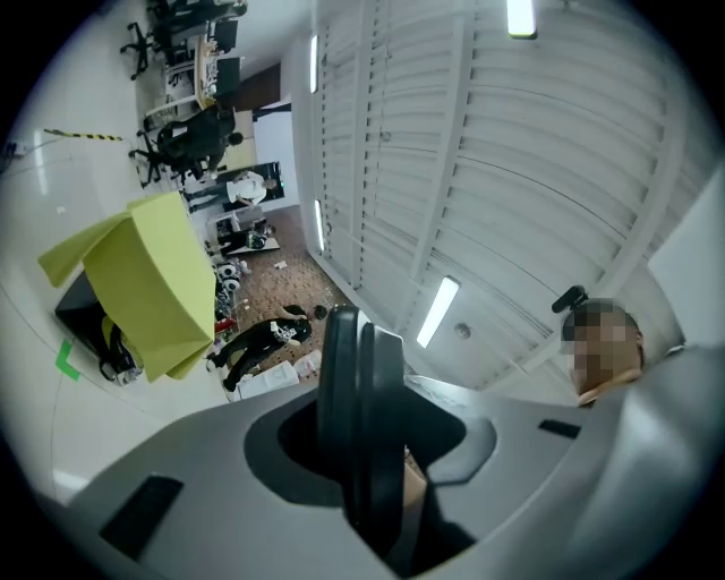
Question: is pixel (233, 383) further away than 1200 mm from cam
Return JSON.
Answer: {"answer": true}

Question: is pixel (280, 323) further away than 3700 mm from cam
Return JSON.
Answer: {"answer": false}

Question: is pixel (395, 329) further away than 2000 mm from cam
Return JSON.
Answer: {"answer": true}

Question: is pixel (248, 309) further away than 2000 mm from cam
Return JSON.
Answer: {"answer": true}

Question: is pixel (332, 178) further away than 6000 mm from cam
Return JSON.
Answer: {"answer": false}

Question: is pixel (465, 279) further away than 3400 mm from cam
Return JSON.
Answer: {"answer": false}

